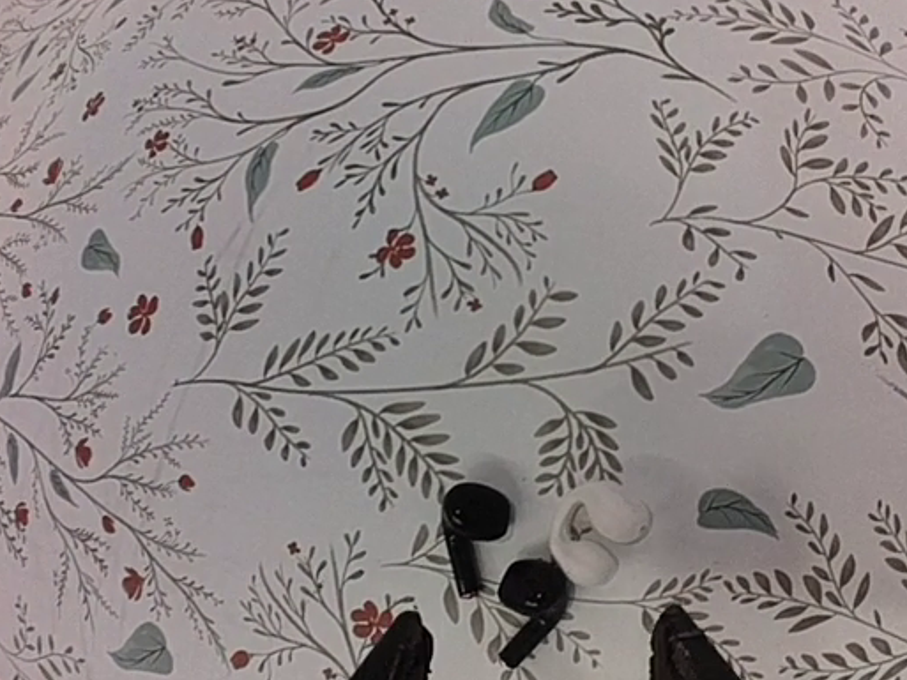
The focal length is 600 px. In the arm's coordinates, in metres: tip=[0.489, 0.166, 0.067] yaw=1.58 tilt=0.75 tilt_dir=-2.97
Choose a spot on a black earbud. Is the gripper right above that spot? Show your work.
Black earbud: pixel (476, 511)
Going straight down, the gripper lands at: (569, 591)
Error right in the image: about -0.024 m
Error up in the image: about 0.021 m
Image right, in the arm's axes = (cos(yaw), sin(yaw)) = (cos(1.58), sin(1.58)) = (-0.009, 1.000)
Image up, in the arm's axes = (-sin(yaw), cos(yaw)) = (-1.000, -0.009)
Move = error right * image right + error up * image up = -0.024 * (-0.009, 1.000) + 0.021 * (-1.000, -0.009) = (-0.021, -0.024) m
Target = tip + move = (0.489, 0.166) + (-0.021, -0.024) = (0.468, 0.142) m
Distance to move = sqrt((-0.021)^2 + (-0.024)^2) = 0.032 m
Lined up (within 0.02 m)? 0.032 >= 0.02, so no
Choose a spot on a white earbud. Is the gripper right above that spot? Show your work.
White earbud: pixel (596, 511)
Going straight down, the gripper lands at: (569, 591)
Error right in the image: about 0.007 m
Error up in the image: about 0.021 m
Image right, in the arm's axes = (cos(yaw), sin(yaw)) = (cos(1.58), sin(1.58)) = (-0.009, 1.000)
Image up, in the arm's axes = (-sin(yaw), cos(yaw)) = (-1.000, -0.009)
Move = error right * image right + error up * image up = 0.007 * (-0.009, 1.000) + 0.021 * (-1.000, -0.009) = (-0.021, 0.007) m
Target = tip + move = (0.489, 0.166) + (-0.021, 0.007) = (0.468, 0.173) m
Distance to move = sqrt((-0.021)^2 + 0.007^2) = 0.022 m
Lined up (within 0.02 m)? 0.022 >= 0.02, so no
